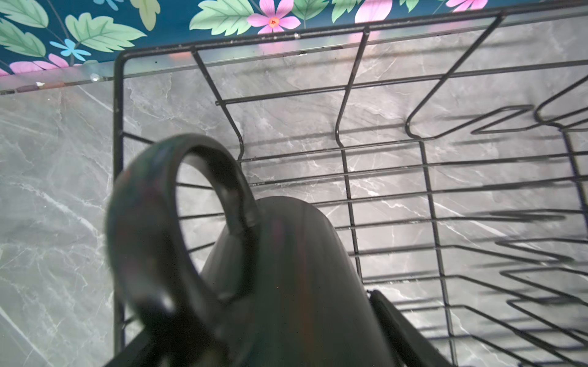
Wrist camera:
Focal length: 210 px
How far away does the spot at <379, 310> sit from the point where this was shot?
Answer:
81 millimetres
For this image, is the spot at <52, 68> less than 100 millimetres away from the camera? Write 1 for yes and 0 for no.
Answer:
0
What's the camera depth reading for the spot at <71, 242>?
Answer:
237 millimetres
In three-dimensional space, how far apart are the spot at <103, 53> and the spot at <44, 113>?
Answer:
101 millimetres
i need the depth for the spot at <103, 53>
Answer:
267 millimetres
